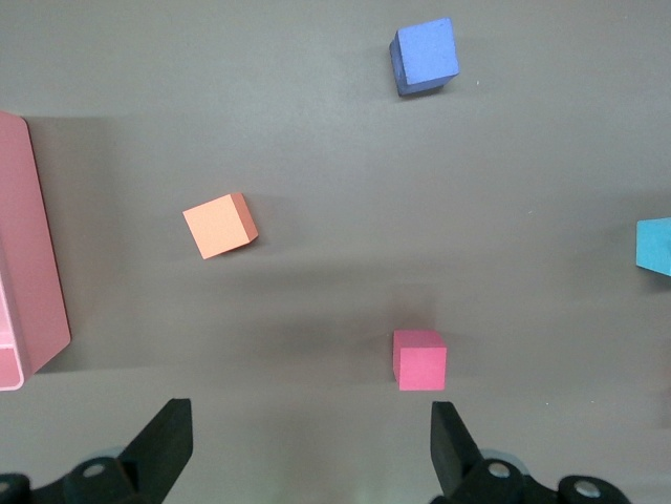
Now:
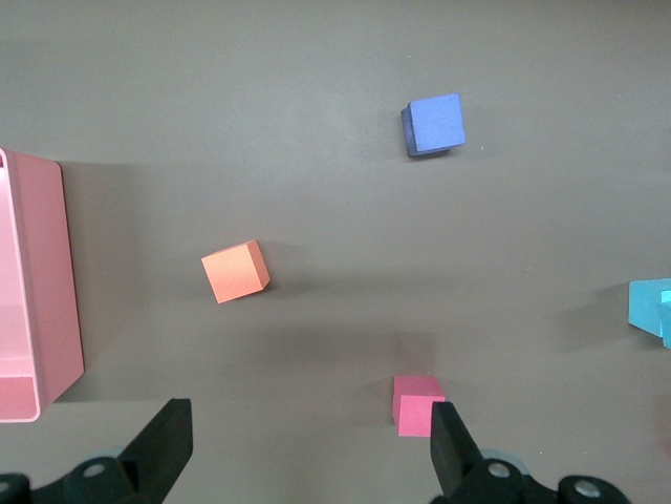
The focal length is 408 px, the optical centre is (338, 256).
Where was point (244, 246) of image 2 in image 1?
[228, 198]
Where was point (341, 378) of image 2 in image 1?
[338, 335]
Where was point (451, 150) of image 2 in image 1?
[444, 86]
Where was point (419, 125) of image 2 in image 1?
[409, 55]
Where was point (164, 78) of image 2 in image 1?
[131, 19]
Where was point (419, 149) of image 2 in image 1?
[410, 82]
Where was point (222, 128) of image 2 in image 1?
[198, 73]
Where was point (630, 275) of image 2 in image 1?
[638, 214]
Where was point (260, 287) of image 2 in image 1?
[247, 240]
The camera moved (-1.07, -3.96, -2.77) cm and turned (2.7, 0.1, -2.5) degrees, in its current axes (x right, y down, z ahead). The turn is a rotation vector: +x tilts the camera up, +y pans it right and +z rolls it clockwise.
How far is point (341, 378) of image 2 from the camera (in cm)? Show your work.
In image 1: (338, 335)
Lens distortion: small
Without the rotation = (338, 335) rotated by (-2.7, -0.1, 2.5) degrees = (333, 355)
Shift in y = 355 − 378 = -23 px
Pixels from centre = 355 − 256 = 99 px
Depth = (focal length × move down − pixels from centre × move ahead) ÷ shift = (408 × (-3.96) − 99 × (-2.77)) ÷ (-23) = (-1615.68 − (-274.23)) ÷ (-23) = -1341.45 ÷ (-23) = 58.3 cm
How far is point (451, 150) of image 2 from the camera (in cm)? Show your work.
In image 1: (444, 86)
Lens distortion: small
Without the rotation = (444, 86) rotated by (-2.7, -0.1, 2.5) degrees = (448, 113)
Shift in y = 113 − 150 = -37 px
Pixels from centre = 113 − 256 = -143 px
Depth = (focal length × move down − pixels from centre × move ahead) ÷ shift = (408 × (-3.96) − (-143) × (-2.77)) ÷ (-37) = (-1615.68 − 396.11) ÷ (-37) = -2011.79 ÷ (-37) = 54.4 cm
